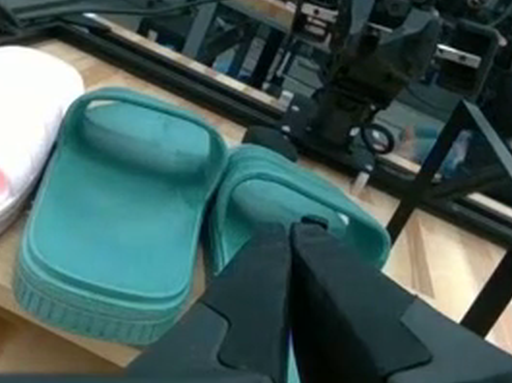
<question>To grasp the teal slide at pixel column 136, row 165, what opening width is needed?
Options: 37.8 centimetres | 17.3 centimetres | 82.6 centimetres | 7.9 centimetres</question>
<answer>7.9 centimetres</answer>
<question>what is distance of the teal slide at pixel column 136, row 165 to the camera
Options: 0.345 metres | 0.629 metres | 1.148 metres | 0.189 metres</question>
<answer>0.345 metres</answer>
